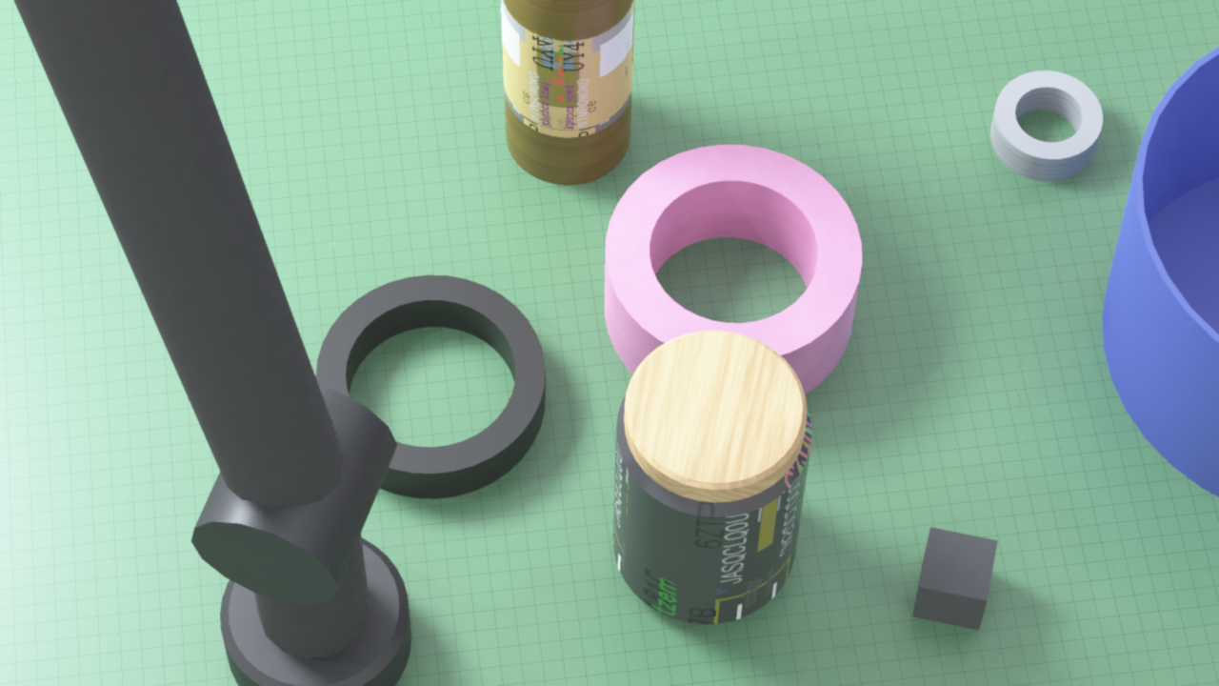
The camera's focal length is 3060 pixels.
- Depth of point (x=292, y=685) from the viewer?
1. 0.78 m 2. 1.28 m
- 2
- Which is farther from the spot the photo was taken from, point (x=188, y=273) or the jar located at (x=709, y=476)?
1. point (x=188, y=273) 2. the jar located at (x=709, y=476)
- 2
- How far away from the viewer does point (x=248, y=424) sit?
1. 0.56 m 2. 1.12 m
- 2
